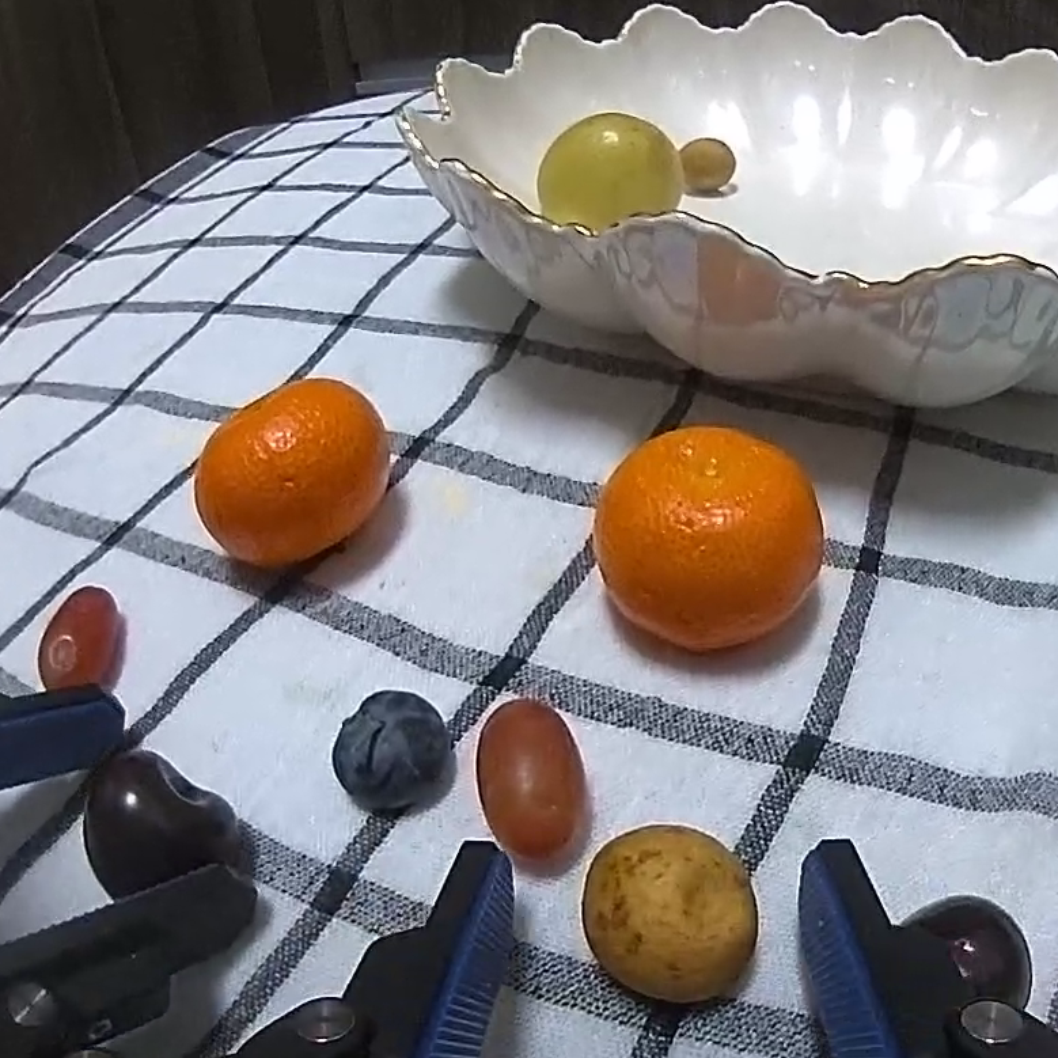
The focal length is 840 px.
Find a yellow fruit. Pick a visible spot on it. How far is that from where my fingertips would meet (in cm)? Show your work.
Where the fingertips would meet: at (662, 867), depth ≈ 12.9 cm
Yellow fruit: at (668, 911), depth ≈ 11.2 cm
Forward = object depth - fingertip depth = 11.2 - 12.9 = -1.7 cm
Right of the fingertips ≈ 0.1 cm
Down from the fingertips ≈ 0.2 cm
Total distance = √(forward² + right² + down²) = √((-1.7)² + 0.1² + 0.2²) = 1.7 cm
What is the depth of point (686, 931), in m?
0.11
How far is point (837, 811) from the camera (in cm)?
14.4
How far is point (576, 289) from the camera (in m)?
0.19
